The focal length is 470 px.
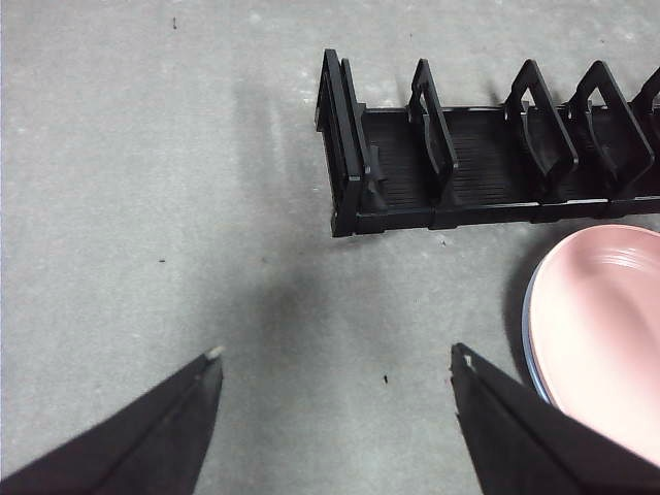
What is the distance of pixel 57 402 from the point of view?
291mm

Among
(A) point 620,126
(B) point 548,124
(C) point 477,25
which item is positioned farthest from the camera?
(C) point 477,25

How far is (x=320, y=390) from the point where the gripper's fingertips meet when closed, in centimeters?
20.3

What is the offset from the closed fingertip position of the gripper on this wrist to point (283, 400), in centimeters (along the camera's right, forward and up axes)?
(-3.7, 18.6, -7.1)

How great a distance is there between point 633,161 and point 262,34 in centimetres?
35.0

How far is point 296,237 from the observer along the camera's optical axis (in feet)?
1.20

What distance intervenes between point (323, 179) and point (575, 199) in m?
0.22

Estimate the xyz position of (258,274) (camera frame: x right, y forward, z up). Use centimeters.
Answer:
(-5.9, 34.6, -2.0)

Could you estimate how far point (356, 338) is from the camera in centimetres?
33.4

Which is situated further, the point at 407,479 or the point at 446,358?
the point at 446,358

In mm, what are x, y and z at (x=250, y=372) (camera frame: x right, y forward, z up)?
(-59, 314, -84)

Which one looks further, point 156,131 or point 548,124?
point 156,131

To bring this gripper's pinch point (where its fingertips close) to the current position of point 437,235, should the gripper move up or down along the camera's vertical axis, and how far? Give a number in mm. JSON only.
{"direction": "up", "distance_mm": 40}

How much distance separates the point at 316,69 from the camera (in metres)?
0.45

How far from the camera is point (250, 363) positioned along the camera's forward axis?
12.47 inches

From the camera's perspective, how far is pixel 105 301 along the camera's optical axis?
0.32 metres

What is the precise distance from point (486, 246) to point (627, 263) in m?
0.12

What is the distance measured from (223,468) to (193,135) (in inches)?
10.21

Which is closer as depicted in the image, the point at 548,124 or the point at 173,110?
the point at 548,124

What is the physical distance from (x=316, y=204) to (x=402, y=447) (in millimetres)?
191

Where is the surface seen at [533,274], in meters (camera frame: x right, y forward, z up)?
(0.146, 0.350, -0.020)

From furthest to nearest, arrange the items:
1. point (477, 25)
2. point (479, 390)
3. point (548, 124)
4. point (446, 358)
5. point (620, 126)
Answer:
point (477, 25), point (620, 126), point (548, 124), point (446, 358), point (479, 390)

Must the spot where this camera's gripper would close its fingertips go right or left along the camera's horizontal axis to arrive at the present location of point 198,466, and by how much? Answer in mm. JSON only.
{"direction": "left", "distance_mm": 33}

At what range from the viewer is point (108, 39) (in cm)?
43.2

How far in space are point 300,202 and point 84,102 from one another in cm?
20.3

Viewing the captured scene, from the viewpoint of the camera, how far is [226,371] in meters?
0.31

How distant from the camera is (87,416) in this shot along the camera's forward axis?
29.0cm
